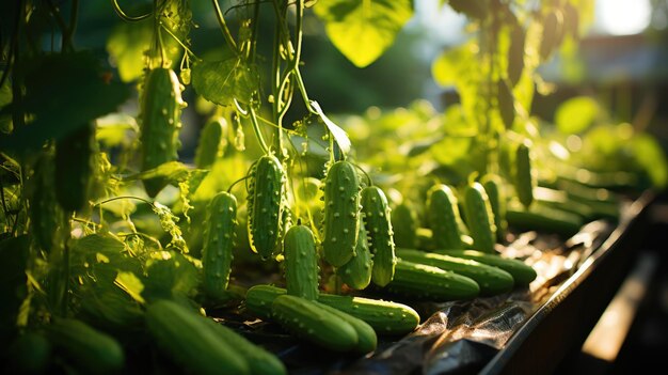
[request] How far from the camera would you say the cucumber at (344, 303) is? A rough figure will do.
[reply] The camera is 74 cm from the cucumber at (344, 303).
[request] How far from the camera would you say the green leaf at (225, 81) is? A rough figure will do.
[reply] The camera is 73 cm from the green leaf at (225, 81).
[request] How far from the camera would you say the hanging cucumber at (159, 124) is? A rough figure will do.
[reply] The camera is 66 cm from the hanging cucumber at (159, 124).
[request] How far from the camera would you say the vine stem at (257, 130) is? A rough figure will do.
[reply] The camera is 74 cm from the vine stem at (257, 130).
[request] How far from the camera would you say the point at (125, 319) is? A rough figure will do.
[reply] The camera is 66 cm from the point at (125, 319).
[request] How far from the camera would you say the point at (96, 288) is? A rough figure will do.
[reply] The camera is 69 cm from the point at (96, 288).
